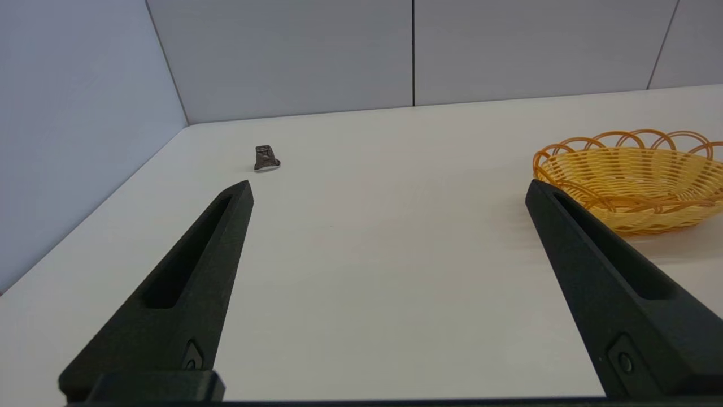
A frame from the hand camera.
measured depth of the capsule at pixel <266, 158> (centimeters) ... 47.1
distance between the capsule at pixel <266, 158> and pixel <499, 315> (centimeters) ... 34.2
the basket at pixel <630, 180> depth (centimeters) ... 35.3
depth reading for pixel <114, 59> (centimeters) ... 47.2
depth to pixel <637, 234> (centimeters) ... 31.0
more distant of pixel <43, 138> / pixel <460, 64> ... pixel <460, 64>
